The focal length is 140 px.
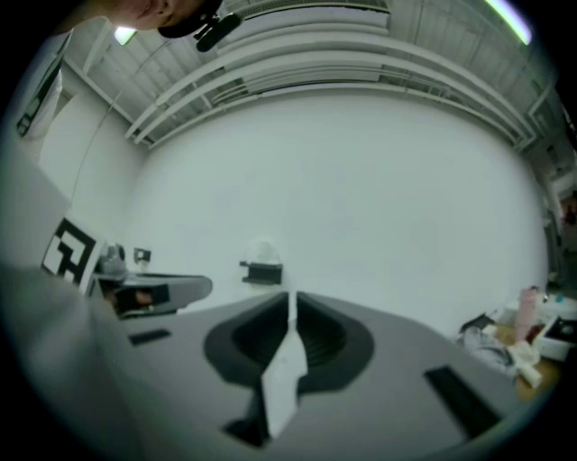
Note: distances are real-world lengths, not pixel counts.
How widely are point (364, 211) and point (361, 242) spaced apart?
151 mm

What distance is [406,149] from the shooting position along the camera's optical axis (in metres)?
0.62

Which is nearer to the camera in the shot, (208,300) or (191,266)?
(208,300)

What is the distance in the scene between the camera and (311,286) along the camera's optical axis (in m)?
0.55

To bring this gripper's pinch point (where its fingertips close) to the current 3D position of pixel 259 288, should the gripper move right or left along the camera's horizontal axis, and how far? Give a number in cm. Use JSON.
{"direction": "left", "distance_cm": 14.5}

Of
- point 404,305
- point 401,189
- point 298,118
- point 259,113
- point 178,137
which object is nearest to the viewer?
point 404,305

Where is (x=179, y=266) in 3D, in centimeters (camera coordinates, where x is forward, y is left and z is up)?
(71.4, 72.6, -26.8)

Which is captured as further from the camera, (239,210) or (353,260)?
(239,210)

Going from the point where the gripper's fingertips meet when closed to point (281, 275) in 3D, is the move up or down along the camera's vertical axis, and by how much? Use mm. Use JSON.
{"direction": "down", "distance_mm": 174}

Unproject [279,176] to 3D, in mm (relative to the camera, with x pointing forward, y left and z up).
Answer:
(725, 64, 273)

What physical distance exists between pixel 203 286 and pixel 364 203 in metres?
0.68

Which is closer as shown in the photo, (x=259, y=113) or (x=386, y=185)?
(x=386, y=185)

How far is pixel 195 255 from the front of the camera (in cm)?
70.9

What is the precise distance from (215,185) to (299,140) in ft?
2.06

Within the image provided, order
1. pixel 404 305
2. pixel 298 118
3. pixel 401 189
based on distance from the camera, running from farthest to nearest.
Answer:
pixel 298 118 > pixel 401 189 > pixel 404 305

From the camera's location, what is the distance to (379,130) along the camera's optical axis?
2.274ft

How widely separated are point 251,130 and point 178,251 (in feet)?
3.40

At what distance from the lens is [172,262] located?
2.420ft

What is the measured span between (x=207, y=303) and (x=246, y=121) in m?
1.38

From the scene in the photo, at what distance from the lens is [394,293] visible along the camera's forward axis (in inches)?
18.68

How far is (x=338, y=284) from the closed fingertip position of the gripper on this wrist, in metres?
0.52

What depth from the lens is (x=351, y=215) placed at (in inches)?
23.52

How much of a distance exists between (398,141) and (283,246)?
0.96 meters

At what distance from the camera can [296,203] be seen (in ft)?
2.18

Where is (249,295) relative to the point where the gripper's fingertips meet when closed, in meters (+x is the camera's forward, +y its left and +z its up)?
(0.486, 0.196, -0.284)

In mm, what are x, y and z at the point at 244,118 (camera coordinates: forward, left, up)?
(976, 413, 952)

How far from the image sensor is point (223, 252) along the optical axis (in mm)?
675
